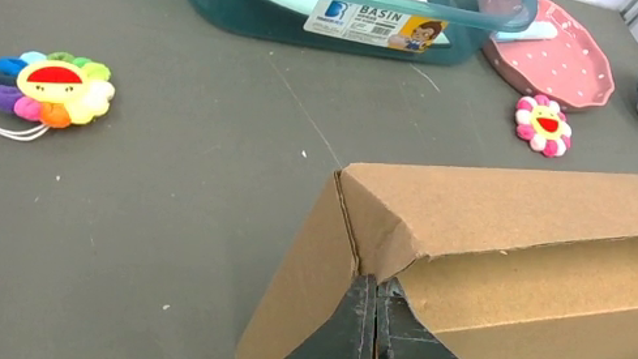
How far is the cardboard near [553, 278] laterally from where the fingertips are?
Best guess: 6.9 cm right.
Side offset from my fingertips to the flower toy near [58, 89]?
I'd say 20.3 cm left.
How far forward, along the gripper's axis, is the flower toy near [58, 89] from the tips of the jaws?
The flower toy near [58, 89]: 18.9 cm.
